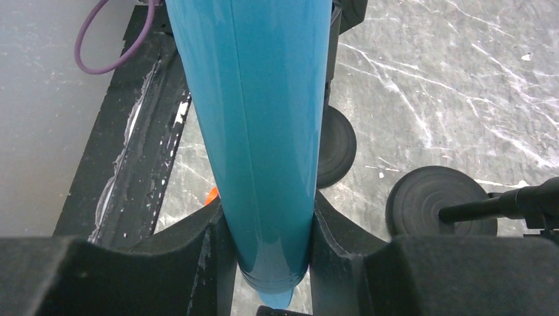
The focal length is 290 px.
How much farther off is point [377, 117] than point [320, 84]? 0.29m
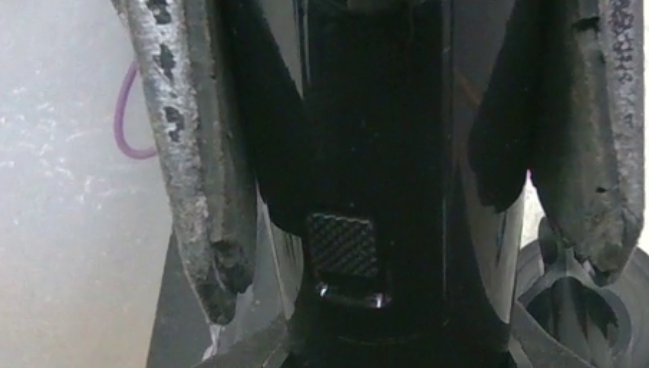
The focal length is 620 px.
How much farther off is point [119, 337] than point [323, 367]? 0.39m
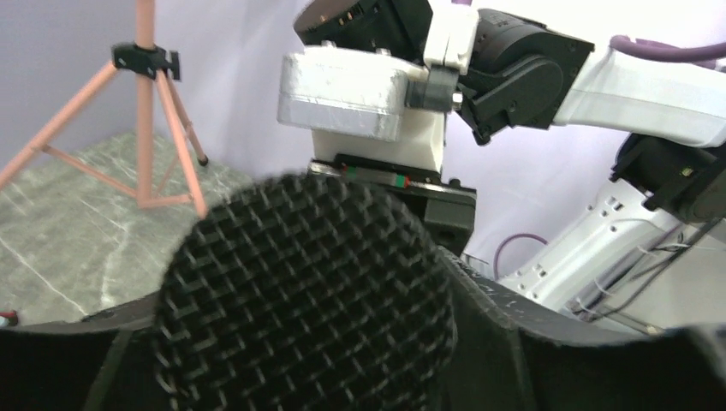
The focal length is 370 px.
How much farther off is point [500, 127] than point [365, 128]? 0.11m
